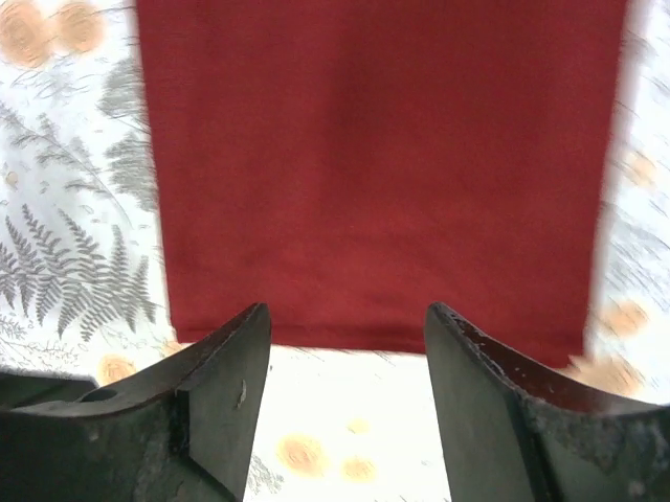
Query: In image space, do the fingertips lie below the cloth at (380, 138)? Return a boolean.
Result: True.
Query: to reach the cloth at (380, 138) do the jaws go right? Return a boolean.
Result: True
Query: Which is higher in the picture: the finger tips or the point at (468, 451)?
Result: The finger tips.
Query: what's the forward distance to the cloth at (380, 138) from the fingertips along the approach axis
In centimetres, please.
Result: Around 11.7 centimetres.
